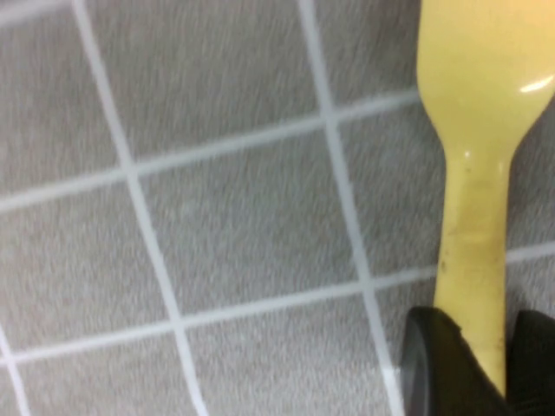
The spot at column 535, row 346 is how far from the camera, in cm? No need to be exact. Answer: About 10 cm
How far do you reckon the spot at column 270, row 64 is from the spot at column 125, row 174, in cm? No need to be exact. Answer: About 4 cm
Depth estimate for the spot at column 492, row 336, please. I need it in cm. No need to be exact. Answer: About 11 cm
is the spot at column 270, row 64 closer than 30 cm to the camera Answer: Yes
